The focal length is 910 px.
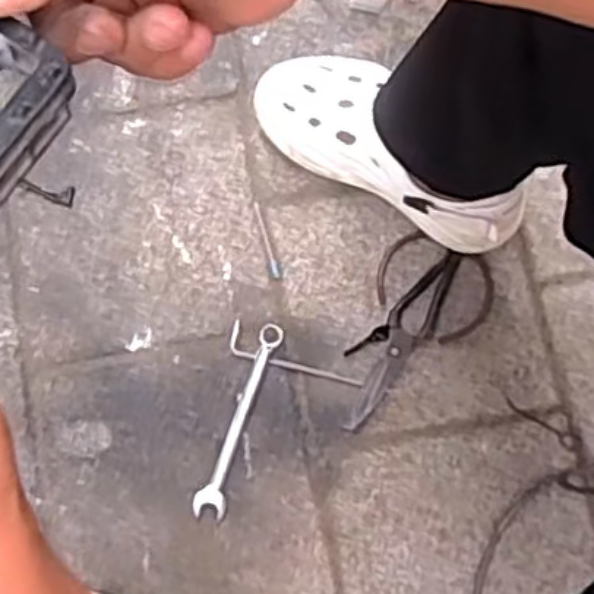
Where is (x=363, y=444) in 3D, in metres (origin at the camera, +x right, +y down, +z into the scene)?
(0.061, 0.138, 0.887)

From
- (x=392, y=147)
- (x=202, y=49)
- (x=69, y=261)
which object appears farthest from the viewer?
(x=69, y=261)

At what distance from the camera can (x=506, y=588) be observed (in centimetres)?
87.2

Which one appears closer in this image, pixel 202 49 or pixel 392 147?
pixel 202 49

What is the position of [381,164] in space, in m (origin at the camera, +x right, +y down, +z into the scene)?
(0.077, -0.124, 0.857)

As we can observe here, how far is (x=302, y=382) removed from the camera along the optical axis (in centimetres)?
89.0

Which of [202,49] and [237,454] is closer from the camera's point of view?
[202,49]

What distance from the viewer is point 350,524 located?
2.863ft

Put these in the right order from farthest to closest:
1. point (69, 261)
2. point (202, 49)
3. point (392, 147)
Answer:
point (69, 261) → point (392, 147) → point (202, 49)

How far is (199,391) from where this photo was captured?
882 mm

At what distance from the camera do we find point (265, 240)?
3.000ft

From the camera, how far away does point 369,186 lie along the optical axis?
90.1 cm

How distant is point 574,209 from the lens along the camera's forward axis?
533 mm

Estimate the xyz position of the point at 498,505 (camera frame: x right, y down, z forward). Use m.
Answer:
(0.184, 0.192, 0.886)

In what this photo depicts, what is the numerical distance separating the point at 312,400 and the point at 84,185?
313 mm

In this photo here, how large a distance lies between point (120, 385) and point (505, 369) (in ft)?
1.221

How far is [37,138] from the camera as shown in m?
0.294

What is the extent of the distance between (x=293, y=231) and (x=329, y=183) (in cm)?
6.2

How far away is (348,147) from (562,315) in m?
0.270

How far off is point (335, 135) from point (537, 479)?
0.373 metres

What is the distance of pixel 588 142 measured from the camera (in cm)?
48.8

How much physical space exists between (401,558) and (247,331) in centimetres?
25.2
